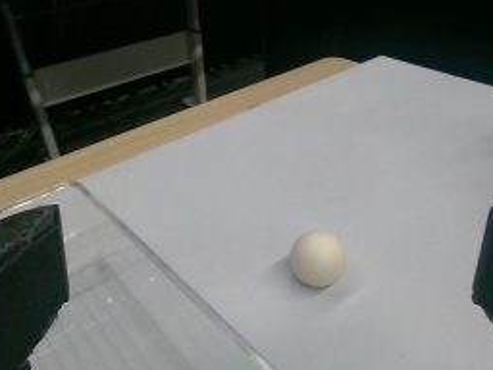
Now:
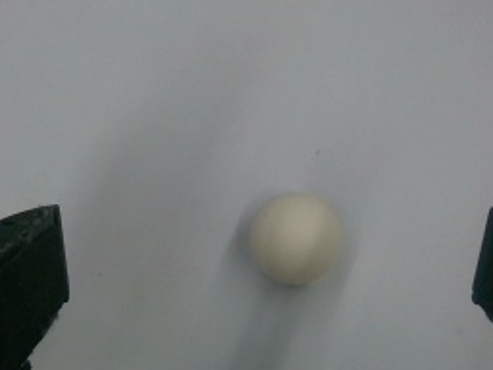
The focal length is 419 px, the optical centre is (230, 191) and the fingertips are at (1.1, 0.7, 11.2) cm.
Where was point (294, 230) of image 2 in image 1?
[315, 248]
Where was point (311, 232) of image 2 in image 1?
[327, 253]
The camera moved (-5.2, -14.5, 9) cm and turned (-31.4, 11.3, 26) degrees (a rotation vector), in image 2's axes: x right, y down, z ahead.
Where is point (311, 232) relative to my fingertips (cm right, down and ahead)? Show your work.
Match in image 1: (327, 253)
Lens distortion: small
Without the rotation = (327, 253) rotated by (31.4, -11.3, -26) degrees = (212, -12)
Shift in y = -12 − 232 = -244 px
Pixels from centre = -12 − 191 = -203 px
Depth = (focal length × move down − pixels from centre × move ahead) / shift = (419 × (-14.5) − (-203) × 9) / (-244) = (-6075.5 − (-1827)) / (-244) = -4248.5 / (-244) = 17.4 cm
Right of the camera = (x − centre x) × depth / focal length = (311 − 230) × 17.4 / 419 = 3.4 cm
Down from the camera = (y − centre y) × depth / focal length = (232 − 191) × 17.4 / 419 = 1.7 cm
Offset = (right, down, depth) − fingertips = (3.4, 1.7, 17.4) − (1.1, 0.7, 11.2) = (2.3, 1.0, 6.2) cm
Between the fingers? no
